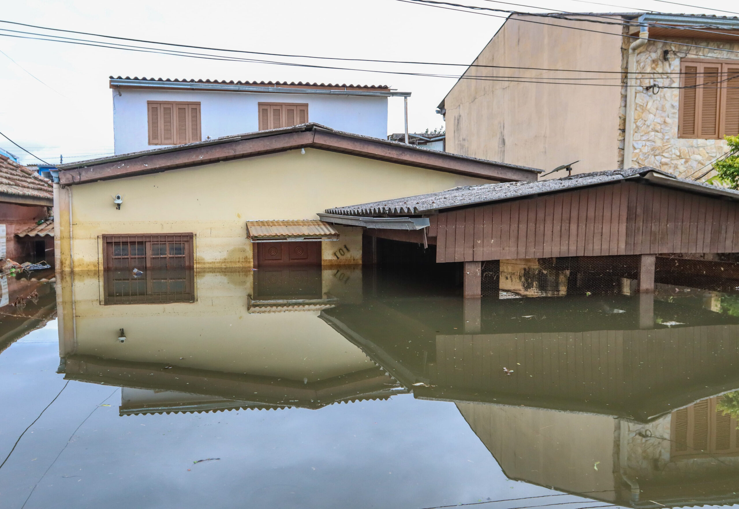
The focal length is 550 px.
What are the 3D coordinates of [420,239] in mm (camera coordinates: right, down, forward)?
(896, -259, 9672)

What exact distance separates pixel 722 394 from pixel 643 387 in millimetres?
677

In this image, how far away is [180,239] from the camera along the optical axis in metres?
14.1

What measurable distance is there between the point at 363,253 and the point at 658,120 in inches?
317

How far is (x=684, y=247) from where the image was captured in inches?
407

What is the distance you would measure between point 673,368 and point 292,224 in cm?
998

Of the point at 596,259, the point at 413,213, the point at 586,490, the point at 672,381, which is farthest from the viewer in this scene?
the point at 596,259

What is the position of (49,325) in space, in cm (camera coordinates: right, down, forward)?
(-481, 107, 828)

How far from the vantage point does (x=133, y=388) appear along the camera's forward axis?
5496mm

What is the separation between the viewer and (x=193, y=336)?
7.49 metres

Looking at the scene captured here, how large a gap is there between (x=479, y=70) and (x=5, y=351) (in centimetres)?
1787

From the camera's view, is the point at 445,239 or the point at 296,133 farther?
the point at 296,133

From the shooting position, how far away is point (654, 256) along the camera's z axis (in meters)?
10.5

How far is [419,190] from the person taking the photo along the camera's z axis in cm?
1527

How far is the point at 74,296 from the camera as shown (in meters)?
10.6

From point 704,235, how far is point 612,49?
5552 millimetres

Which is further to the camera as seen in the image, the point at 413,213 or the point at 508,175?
the point at 508,175

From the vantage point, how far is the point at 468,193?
11.0 metres

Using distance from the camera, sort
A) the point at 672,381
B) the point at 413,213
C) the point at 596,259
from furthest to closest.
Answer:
the point at 596,259 > the point at 413,213 > the point at 672,381

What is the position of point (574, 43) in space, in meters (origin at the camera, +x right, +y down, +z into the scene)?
(5.56, -5.70, 14.89)

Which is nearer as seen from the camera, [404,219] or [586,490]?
[586,490]

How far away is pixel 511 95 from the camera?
60.3 ft

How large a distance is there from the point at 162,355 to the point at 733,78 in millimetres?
14267
